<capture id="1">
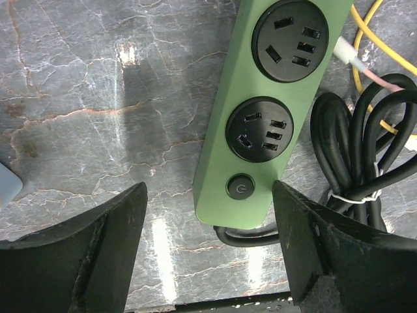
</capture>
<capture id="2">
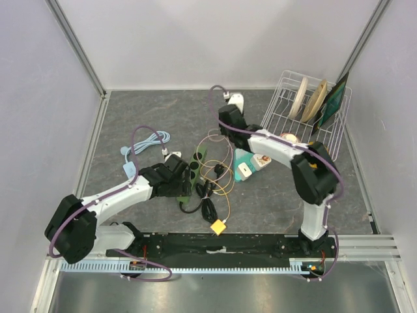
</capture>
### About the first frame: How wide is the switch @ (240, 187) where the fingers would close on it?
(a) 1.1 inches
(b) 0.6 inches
(b) 0.6 inches

